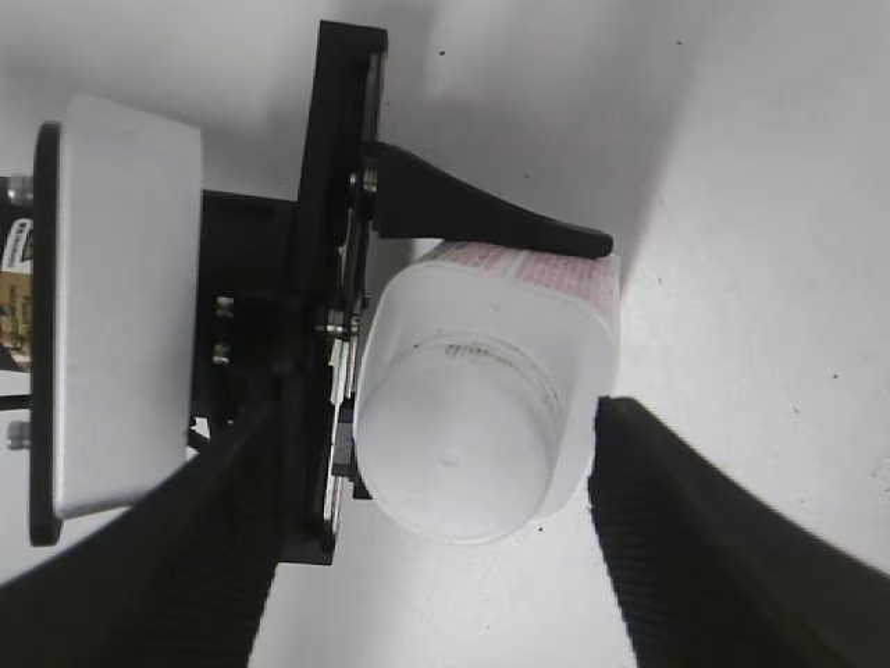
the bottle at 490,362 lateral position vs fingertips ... 1 centimeter right
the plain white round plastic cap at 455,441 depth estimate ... 13 centimeters
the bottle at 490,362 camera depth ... 13 centimeters
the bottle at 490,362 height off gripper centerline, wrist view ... 1 centimeter up
